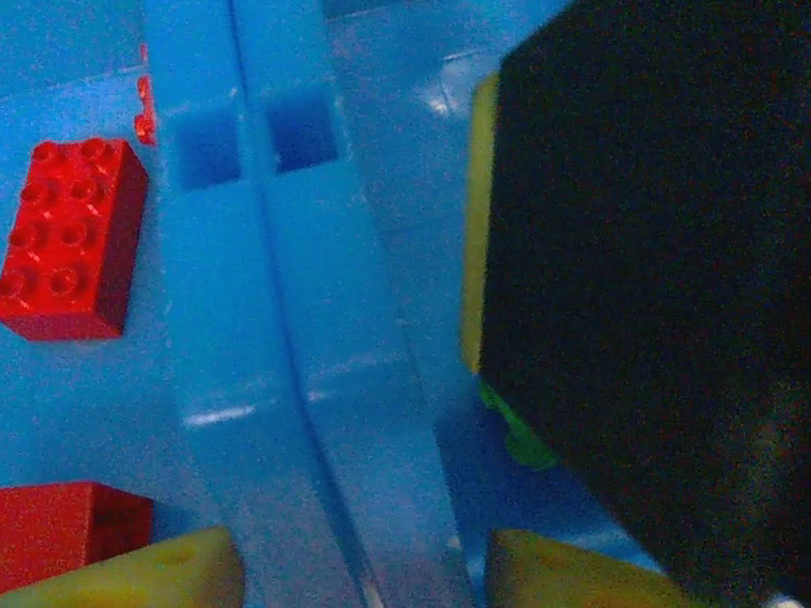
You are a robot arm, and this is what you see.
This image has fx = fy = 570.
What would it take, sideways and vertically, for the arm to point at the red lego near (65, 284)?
8.9 cm to the left / 1.4 cm up
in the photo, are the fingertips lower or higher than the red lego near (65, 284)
Lower
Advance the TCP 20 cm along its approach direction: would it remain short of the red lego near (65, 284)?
Nope
